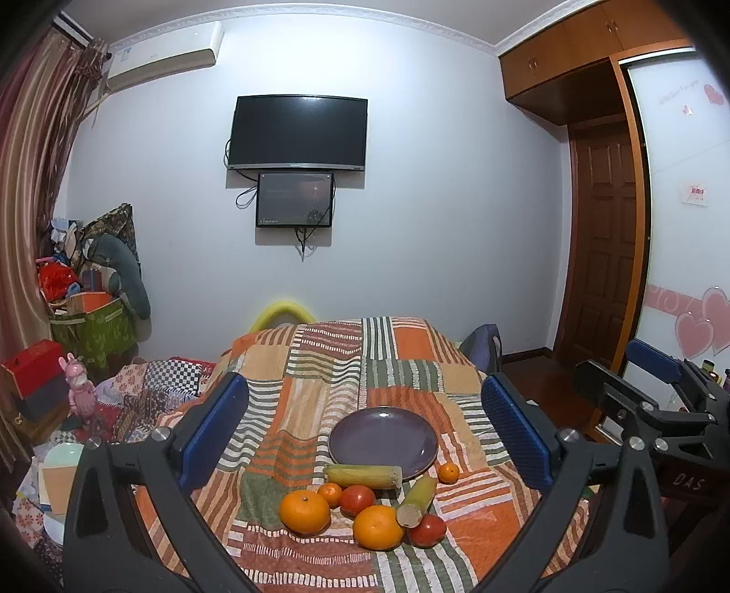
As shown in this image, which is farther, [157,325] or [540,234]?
[540,234]

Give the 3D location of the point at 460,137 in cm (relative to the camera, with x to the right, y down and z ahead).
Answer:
(60.5, -100.7, 152.2)

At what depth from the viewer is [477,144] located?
155.9 centimetres

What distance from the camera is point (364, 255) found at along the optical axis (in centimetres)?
156.0

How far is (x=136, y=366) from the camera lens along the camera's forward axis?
803mm

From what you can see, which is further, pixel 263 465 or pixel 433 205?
pixel 433 205

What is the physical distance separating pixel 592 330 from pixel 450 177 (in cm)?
157.9

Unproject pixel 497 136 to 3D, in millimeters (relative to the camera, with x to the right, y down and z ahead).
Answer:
(911, -1101, 1573)

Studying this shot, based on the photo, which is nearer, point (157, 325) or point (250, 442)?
point (250, 442)

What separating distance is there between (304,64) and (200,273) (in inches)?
53.95

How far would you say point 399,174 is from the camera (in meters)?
1.499

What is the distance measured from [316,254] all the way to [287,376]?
0.954m

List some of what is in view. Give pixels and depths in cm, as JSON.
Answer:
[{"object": "striped quilt", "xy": [402, 361], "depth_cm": 75.9}, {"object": "purple plate", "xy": [383, 438], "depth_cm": 47.1}]

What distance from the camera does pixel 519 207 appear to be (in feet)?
5.682

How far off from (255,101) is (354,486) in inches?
64.48

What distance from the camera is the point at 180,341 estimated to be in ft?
4.630

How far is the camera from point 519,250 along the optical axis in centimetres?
180.7

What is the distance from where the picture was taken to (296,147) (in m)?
1.271
